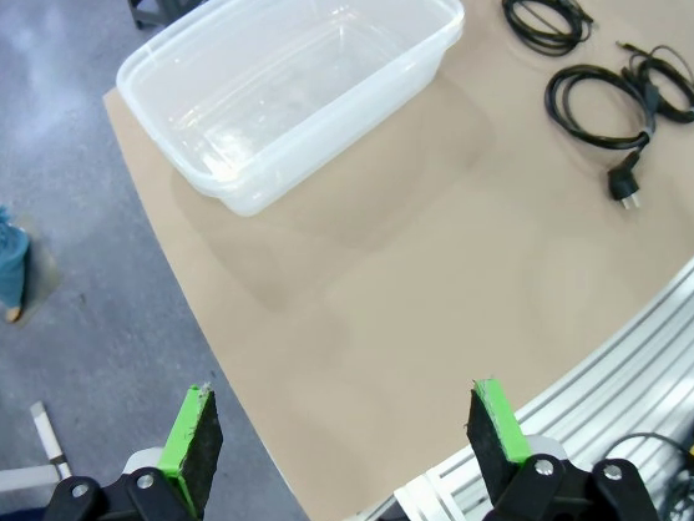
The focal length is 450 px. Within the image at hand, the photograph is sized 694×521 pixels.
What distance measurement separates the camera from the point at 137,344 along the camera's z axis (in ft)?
4.39

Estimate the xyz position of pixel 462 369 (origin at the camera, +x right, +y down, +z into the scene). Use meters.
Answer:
(0.112, 0.105, 0.418)

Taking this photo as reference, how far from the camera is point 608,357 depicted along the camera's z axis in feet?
1.83

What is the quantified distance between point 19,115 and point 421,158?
6.868 ft

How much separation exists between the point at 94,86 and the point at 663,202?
2.05 metres

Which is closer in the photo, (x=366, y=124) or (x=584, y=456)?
(x=366, y=124)

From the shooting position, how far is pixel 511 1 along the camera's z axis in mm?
562

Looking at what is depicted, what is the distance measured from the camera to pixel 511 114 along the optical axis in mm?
507

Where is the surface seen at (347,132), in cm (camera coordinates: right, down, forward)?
(0.0, -13.0, 44.8)

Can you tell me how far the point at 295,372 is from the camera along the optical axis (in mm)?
419

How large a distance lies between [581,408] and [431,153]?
0.39m

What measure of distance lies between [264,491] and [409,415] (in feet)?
3.25

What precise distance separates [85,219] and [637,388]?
171.1cm

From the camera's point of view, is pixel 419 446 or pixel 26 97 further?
pixel 26 97

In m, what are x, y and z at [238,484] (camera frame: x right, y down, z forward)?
(-0.320, 0.657, 1.193)

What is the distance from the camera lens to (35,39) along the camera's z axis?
1.84m

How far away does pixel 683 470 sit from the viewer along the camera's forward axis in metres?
0.49

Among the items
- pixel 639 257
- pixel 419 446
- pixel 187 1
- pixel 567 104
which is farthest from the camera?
pixel 187 1

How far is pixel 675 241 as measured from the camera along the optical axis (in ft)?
1.50

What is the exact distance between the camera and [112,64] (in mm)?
1707

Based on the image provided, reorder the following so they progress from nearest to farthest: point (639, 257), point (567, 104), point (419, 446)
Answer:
point (419, 446) → point (639, 257) → point (567, 104)

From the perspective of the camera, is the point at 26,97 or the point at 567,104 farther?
the point at 26,97

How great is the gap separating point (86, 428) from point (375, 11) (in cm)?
144.8
